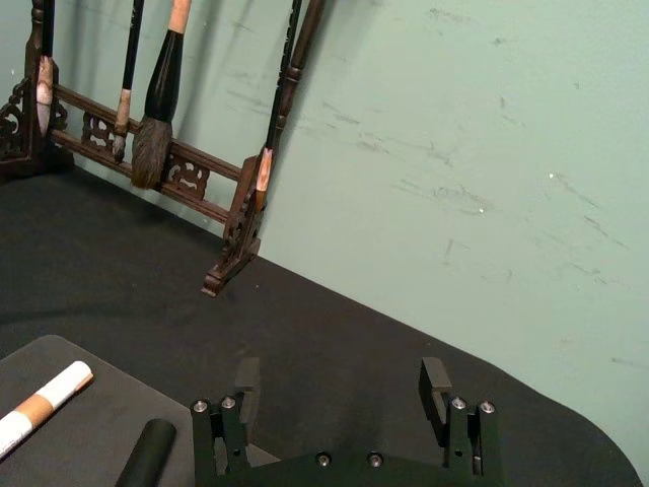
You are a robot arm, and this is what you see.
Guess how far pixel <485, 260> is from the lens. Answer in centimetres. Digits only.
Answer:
38.2
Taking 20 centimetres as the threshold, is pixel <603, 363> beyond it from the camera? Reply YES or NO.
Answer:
YES.
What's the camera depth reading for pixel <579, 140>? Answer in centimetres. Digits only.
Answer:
32.6
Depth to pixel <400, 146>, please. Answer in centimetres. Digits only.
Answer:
36.9
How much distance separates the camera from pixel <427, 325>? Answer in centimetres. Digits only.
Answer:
42.3
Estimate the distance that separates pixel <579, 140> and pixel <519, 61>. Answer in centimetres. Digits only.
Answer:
8.2
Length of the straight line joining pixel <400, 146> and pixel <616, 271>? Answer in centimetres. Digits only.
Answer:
22.2
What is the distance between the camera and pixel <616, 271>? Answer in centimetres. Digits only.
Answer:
35.2
